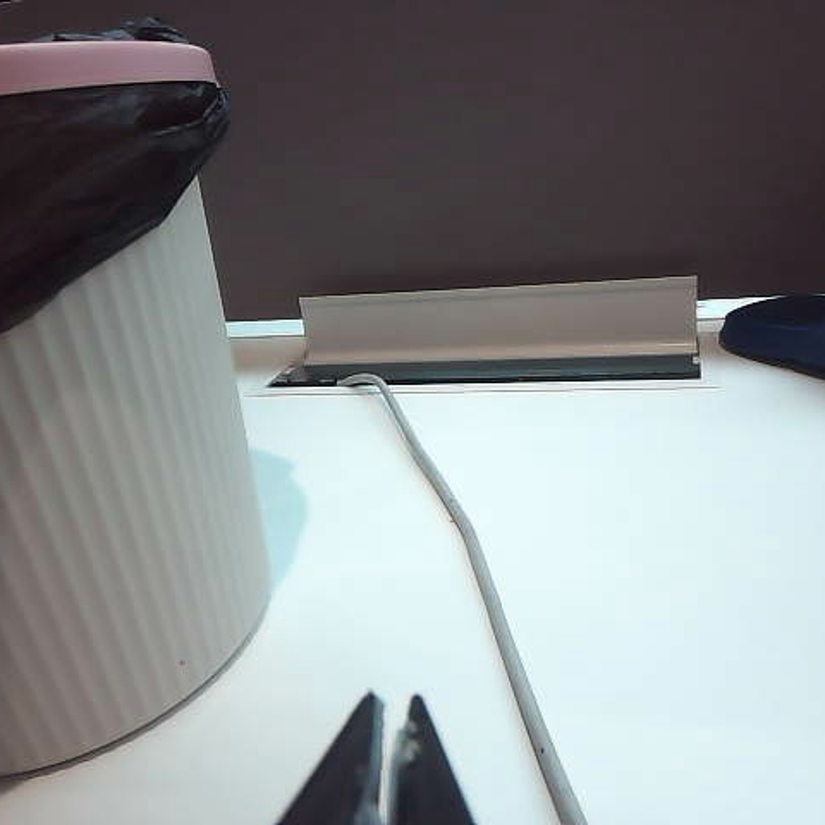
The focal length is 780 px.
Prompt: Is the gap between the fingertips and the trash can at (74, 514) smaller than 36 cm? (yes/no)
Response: yes

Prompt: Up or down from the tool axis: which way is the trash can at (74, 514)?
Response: down

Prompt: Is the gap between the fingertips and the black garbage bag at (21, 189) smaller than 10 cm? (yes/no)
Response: no

